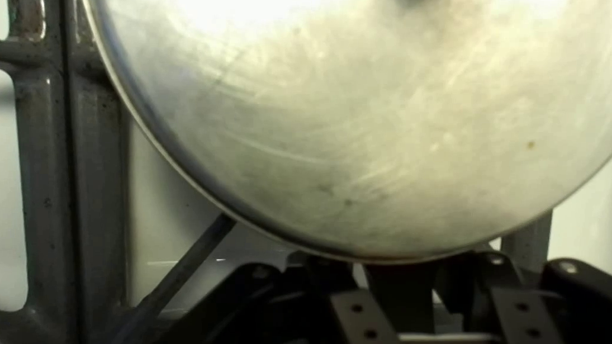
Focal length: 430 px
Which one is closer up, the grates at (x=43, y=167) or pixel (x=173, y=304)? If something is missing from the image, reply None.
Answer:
the grates at (x=43, y=167)
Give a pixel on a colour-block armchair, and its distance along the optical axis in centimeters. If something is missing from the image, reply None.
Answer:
None
